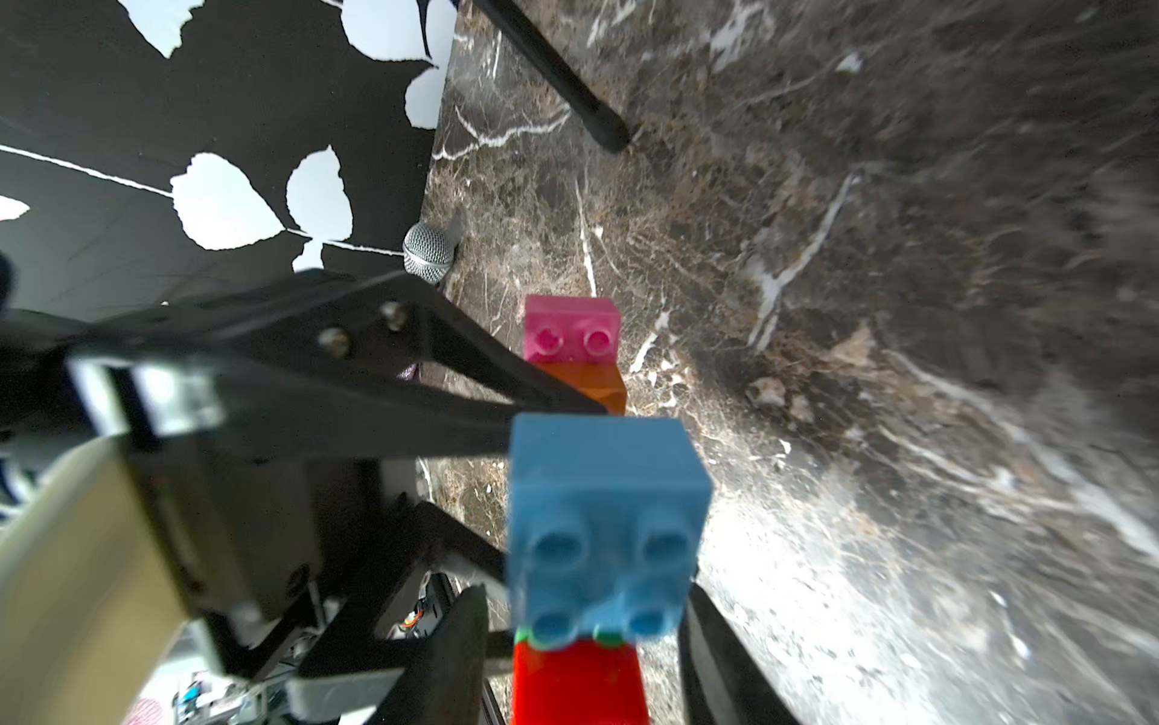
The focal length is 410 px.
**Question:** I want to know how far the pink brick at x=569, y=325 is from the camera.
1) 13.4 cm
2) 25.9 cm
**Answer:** 1

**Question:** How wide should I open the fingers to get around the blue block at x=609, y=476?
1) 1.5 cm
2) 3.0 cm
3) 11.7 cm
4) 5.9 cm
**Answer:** 2

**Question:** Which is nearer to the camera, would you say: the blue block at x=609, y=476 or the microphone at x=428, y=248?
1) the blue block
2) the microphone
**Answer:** 1

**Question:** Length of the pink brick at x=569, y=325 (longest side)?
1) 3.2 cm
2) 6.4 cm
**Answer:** 1

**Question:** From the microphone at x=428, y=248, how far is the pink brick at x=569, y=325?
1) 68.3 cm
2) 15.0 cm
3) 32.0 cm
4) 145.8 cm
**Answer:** 3

